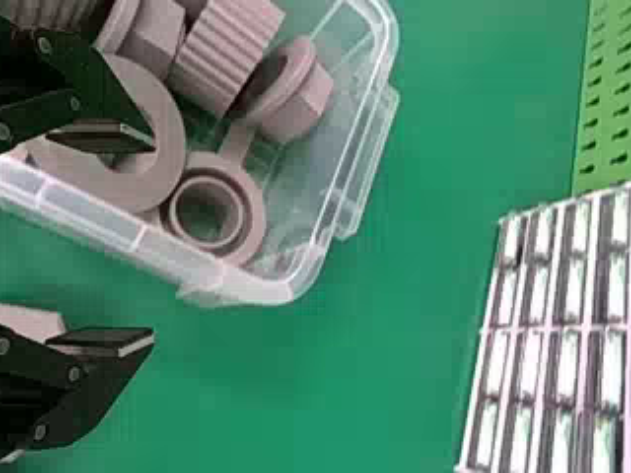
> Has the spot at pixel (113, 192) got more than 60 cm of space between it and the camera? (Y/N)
N
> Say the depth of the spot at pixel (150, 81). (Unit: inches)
11.6 in or so.
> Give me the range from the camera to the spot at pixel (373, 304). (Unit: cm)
The depth is 45.9 cm.
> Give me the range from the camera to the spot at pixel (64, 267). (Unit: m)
That's 0.329 m.
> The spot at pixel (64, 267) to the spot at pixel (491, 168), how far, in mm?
It comes to 536 mm.
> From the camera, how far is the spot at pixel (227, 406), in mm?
Around 364 mm.
